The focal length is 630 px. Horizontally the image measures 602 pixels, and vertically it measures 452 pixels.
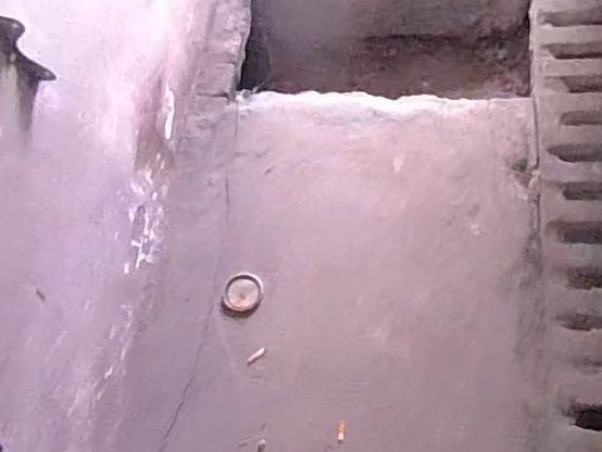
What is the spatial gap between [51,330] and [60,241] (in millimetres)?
170

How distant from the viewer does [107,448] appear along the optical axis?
142.1 cm

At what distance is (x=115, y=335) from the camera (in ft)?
4.725

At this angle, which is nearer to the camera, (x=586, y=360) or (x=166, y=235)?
(x=586, y=360)

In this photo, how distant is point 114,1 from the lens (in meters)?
1.438

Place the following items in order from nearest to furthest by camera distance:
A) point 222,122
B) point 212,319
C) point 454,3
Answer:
point 212,319, point 222,122, point 454,3

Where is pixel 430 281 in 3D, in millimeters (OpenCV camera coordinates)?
(324, 143, 1537)

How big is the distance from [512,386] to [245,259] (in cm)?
72.2

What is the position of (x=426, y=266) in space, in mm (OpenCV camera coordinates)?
(317, 106, 1555)

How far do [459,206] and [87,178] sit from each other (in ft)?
2.881

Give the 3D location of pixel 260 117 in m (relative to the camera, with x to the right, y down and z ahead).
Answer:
(-0.110, -0.299, 1.848)

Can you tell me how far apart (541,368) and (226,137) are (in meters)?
1.054

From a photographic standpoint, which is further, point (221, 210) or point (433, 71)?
point (433, 71)

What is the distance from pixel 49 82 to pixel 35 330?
0.445 metres

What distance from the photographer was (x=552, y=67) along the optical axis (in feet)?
6.144

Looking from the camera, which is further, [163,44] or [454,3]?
[454,3]

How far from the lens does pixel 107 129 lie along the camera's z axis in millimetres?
1376

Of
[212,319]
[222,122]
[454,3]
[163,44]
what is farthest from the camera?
[454,3]

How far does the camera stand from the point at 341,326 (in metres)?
1.520

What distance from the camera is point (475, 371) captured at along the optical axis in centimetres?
142.5

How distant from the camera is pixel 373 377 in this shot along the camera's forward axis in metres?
1.435

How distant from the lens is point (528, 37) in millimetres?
2065

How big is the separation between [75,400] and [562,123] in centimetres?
147.6
